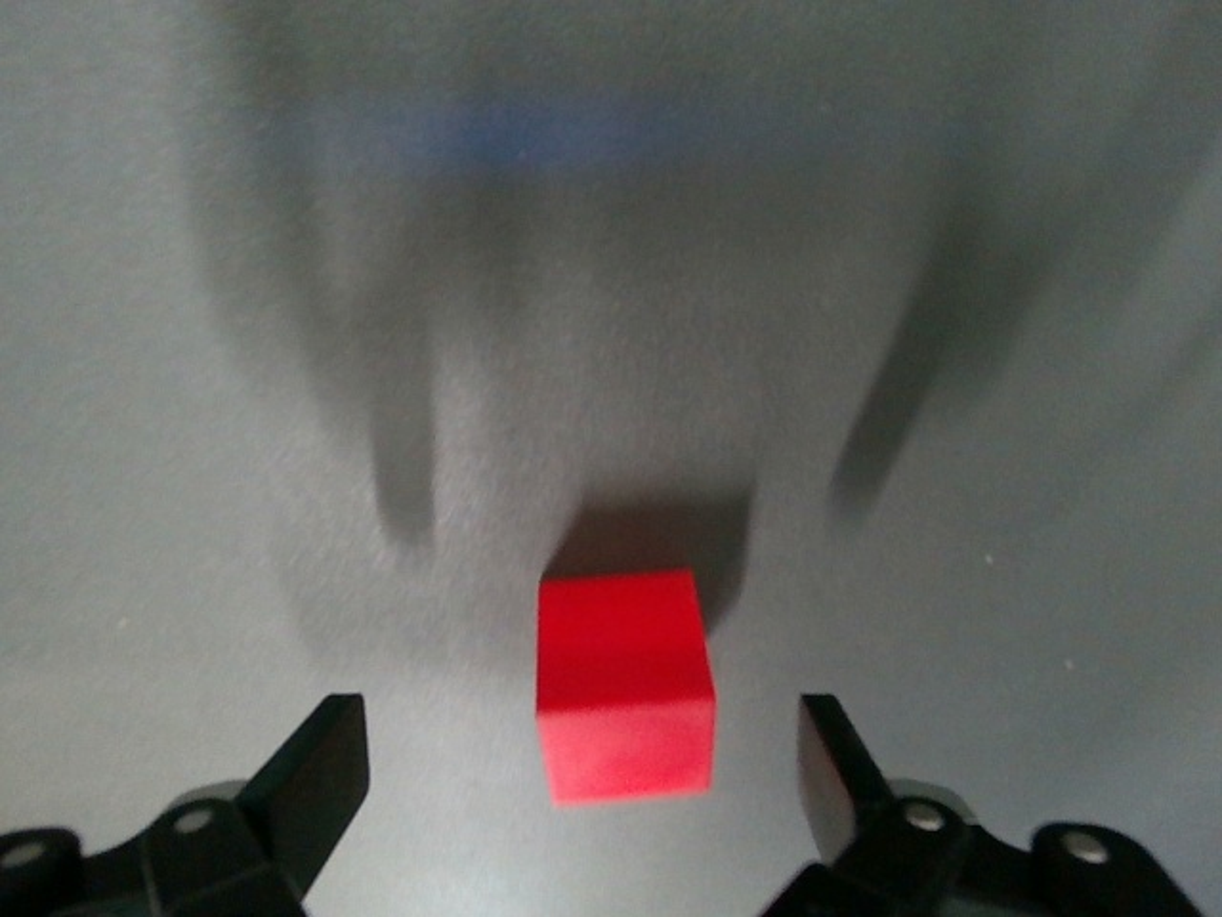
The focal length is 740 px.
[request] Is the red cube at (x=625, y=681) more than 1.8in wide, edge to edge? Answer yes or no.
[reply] no
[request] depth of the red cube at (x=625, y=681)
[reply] The red cube at (x=625, y=681) sits about 14.7cm away.
